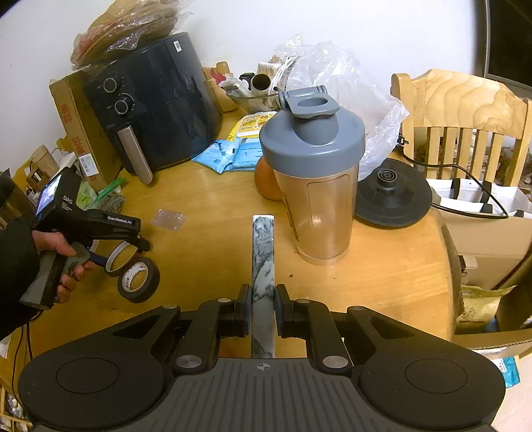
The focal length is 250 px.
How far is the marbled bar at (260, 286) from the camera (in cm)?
13.0
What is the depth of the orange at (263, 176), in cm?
39.3
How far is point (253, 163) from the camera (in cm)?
43.6
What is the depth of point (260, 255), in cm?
14.7
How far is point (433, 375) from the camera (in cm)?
4.5
